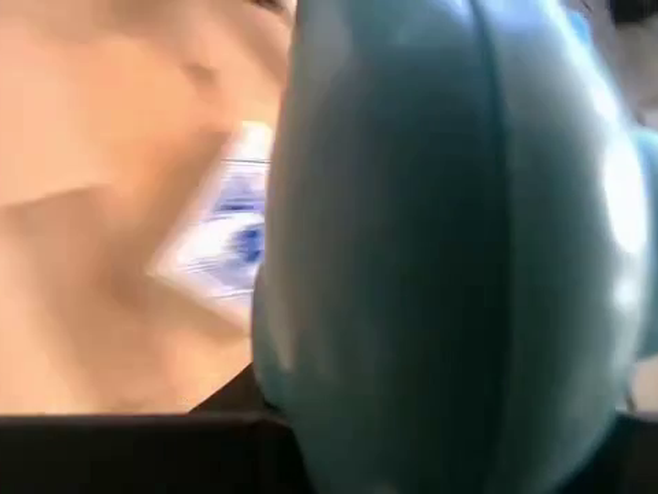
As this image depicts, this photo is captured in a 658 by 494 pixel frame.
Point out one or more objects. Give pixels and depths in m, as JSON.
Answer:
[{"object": "printed card", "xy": [221, 227], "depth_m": 0.216}]

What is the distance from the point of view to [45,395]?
180 millimetres

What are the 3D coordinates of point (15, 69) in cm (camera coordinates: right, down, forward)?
(-13.3, -7.5, 18.8)

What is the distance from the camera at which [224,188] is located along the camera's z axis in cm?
22.8

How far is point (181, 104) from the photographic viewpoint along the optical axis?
8.95 inches

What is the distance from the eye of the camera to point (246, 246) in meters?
0.217

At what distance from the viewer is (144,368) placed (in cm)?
20.1

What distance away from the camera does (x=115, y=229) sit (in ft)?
0.663

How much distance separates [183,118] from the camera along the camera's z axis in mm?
227

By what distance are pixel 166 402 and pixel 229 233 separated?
0.273ft

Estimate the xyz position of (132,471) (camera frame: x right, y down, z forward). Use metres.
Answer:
(-0.016, 0.018, 0.035)

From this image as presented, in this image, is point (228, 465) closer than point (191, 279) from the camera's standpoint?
Yes

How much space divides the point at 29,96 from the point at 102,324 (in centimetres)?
10.3

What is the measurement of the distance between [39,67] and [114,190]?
0.060 m

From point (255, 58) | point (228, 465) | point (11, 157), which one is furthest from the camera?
point (255, 58)

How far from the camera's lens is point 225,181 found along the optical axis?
0.231 m

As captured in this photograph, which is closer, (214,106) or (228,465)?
(228,465)

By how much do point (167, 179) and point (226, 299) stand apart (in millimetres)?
67
